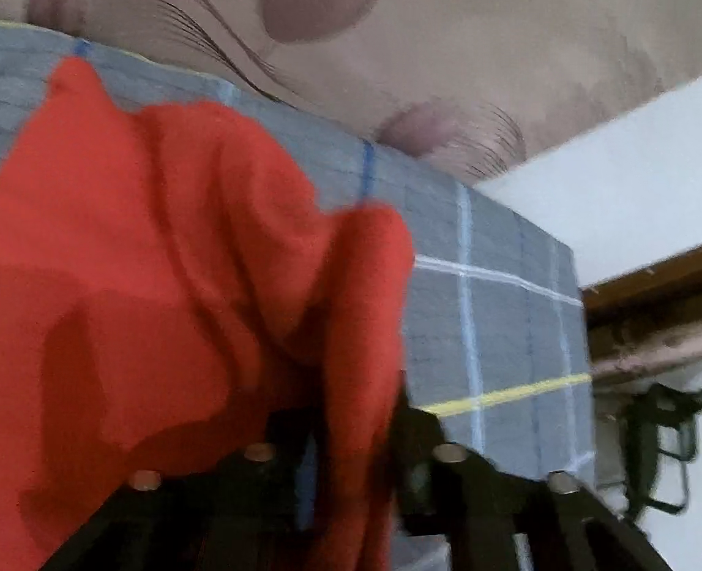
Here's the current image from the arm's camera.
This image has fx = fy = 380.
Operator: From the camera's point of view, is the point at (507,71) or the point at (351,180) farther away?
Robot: That's the point at (351,180).
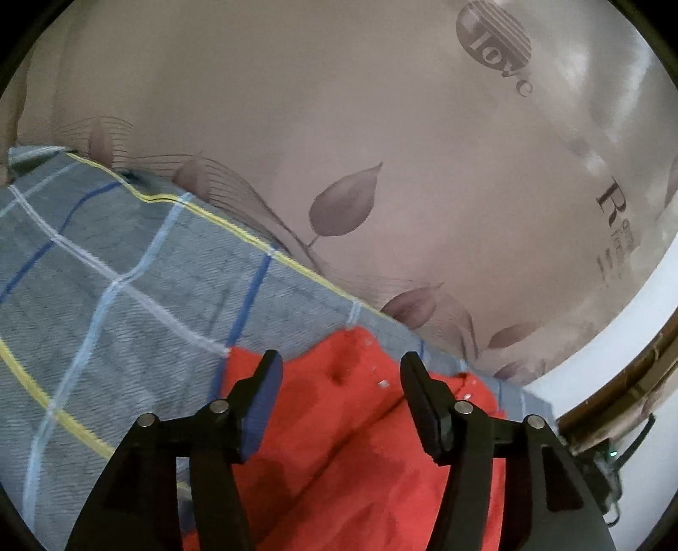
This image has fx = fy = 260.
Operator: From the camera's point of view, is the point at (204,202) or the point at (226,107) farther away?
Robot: That's the point at (204,202).
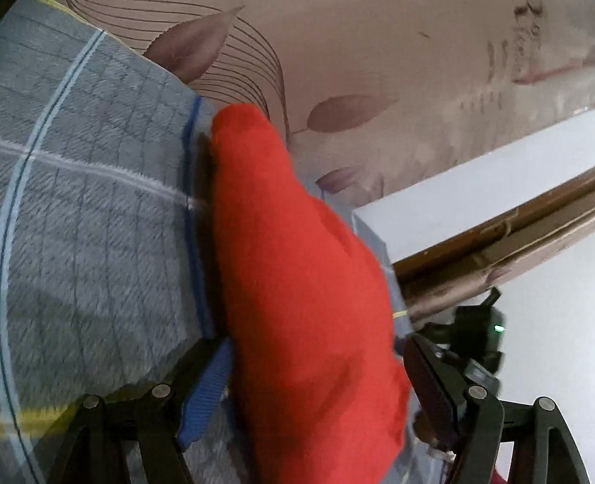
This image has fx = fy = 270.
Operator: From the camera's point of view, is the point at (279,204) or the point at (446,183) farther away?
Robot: That's the point at (446,183).
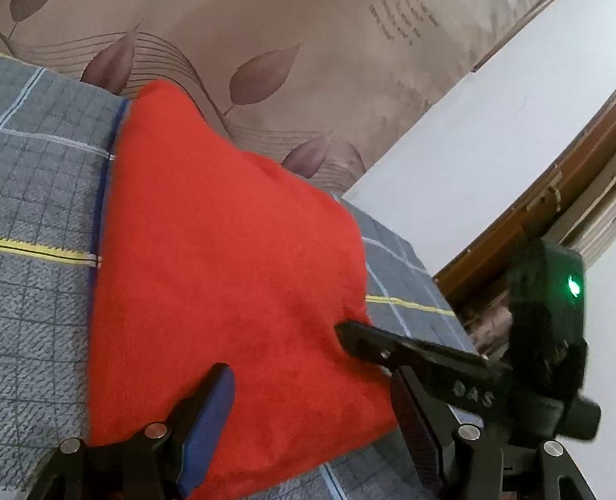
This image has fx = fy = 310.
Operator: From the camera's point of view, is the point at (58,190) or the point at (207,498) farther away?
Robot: That's the point at (58,190).
